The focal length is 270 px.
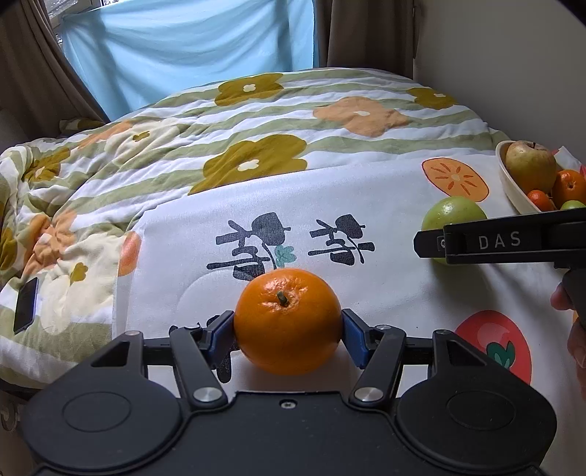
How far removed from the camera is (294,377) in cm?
15.2

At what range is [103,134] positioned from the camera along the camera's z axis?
76.6 centimetres

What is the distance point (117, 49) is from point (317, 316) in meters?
1.54

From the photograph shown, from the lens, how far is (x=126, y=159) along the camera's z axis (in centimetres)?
69.0

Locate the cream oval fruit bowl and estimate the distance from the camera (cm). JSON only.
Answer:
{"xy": [513, 183], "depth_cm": 20.0}

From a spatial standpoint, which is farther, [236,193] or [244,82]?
[244,82]

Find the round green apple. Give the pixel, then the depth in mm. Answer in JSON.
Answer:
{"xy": [452, 212], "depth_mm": 164}

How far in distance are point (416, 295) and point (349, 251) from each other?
6.1cm

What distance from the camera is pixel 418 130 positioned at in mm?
669

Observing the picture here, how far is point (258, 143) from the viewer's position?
634 millimetres

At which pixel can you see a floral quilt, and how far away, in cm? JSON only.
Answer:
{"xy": [227, 121], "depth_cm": 76.2}

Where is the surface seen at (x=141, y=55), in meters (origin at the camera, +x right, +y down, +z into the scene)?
(-0.732, -0.990, 0.940)

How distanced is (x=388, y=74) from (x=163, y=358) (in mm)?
1357

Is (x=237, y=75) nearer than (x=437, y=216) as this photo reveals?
No

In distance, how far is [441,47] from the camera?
0.85 m

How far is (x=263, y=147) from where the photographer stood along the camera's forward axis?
62.0cm

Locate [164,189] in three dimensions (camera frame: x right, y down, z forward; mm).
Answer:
(-292, -153, 585)

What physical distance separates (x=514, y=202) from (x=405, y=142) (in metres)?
0.48

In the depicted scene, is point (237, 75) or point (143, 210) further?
point (237, 75)

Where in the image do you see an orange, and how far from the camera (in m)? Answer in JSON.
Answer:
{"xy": [288, 320], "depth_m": 0.119}

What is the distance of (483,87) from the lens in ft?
2.46
